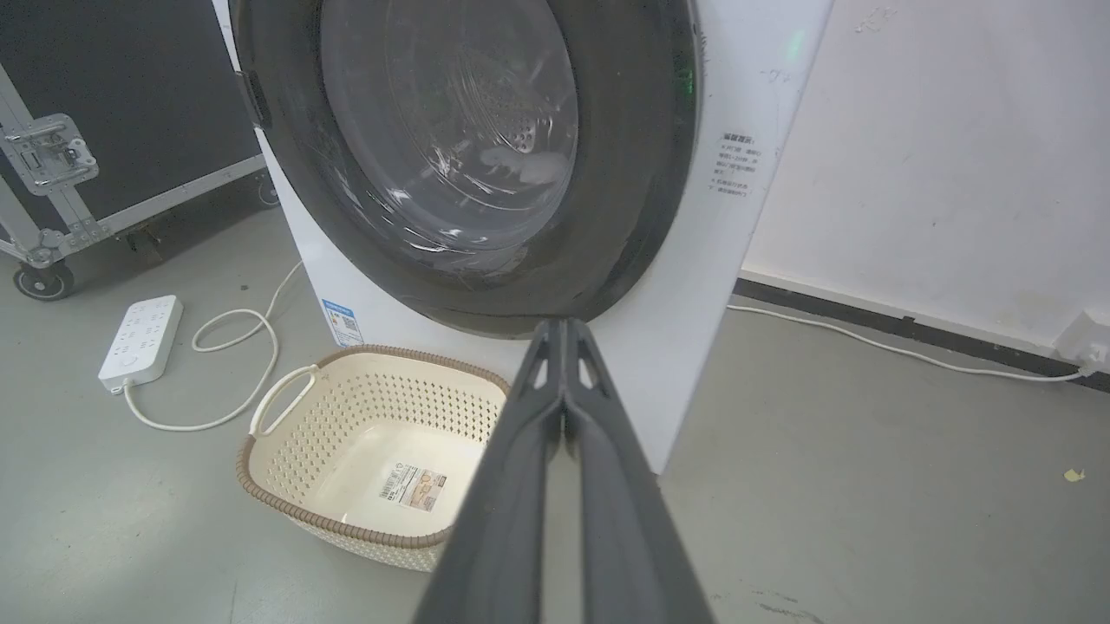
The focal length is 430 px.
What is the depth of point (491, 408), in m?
0.605
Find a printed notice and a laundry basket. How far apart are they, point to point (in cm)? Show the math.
Printed notice: pixel (414, 484), depth ≈ 60.9 cm
Laundry basket: pixel (360, 464), depth ≈ 63.2 cm
Offset across the image ≈ 9.0 cm
Depth offset = 63.2 - 60.9 = 2.3 cm
Distance = √(offset across the image² + depth offset²) = √(9.0² + 2.3²) = 9.3 cm
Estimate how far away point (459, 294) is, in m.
0.491
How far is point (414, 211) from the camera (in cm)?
52.5
